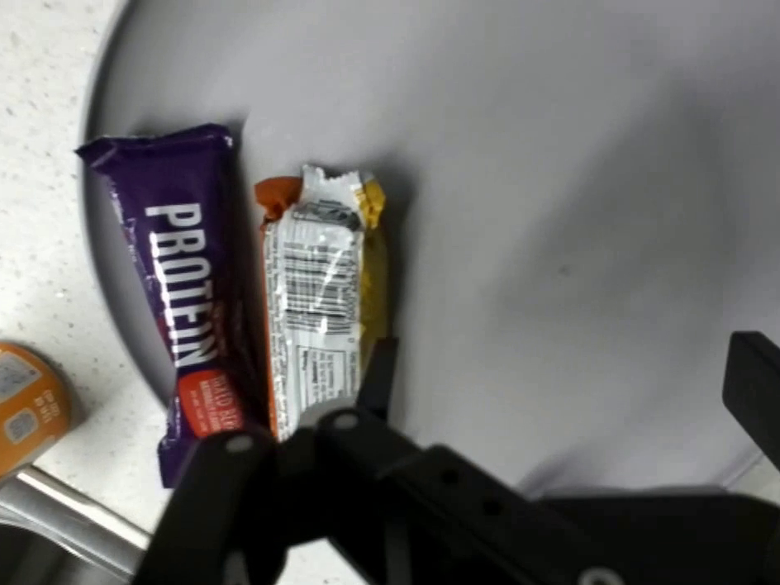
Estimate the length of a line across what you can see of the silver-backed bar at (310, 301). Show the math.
Physical span ≈ 4.1 cm
Edge pixels: (266, 303), (385, 300)
Span in the image = √((385 - 266)² + (303 - 300)²) = 119 px
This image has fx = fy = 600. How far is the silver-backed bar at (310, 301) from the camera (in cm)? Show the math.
Distance = focal length · physical span / span in the image = 600 · 4.1 / 119 = 20.7 cm
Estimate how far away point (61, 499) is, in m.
0.304
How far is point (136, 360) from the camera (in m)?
0.242
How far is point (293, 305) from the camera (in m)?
0.205
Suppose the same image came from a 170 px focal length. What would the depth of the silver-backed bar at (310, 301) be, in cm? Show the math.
Distance = focal length · physical span / span in the image = 170 · 4.1 / 119 = 5.9 cm
